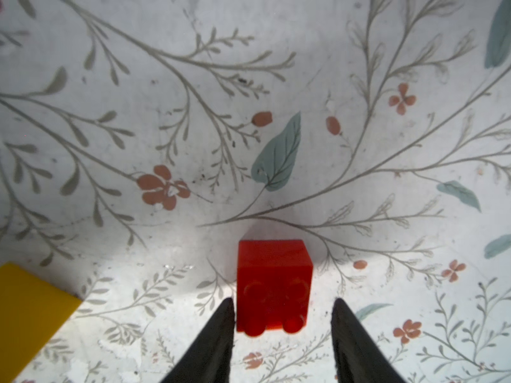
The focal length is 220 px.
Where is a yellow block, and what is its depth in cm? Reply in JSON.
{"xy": [47, 310], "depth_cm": 8.8}
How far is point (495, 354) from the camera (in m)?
0.161
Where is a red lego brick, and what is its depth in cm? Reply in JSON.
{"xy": [274, 264], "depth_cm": 8.8}
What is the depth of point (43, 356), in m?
0.103
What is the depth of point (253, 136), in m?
0.090
